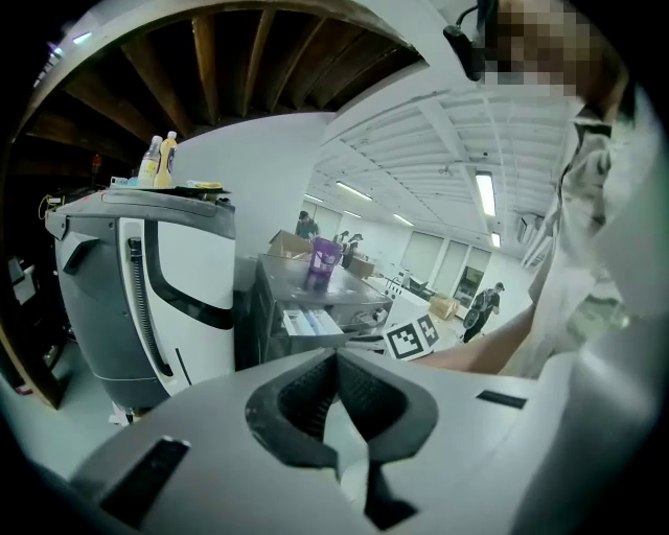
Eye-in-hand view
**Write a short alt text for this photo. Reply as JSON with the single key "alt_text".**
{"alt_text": "Fisheye view from a gripper in a bright indoor workspace, with machines, boxes and people around"}

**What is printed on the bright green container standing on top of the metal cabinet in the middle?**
The container on the metal cabinet is purple, not bright green.

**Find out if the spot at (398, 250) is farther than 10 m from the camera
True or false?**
False.

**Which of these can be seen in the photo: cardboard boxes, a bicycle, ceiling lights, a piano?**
Cardboard boxes and ceiling lights

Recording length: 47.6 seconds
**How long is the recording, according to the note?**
The recording is 47.6 seconds long.

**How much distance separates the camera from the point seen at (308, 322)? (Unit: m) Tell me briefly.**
0.50 m.

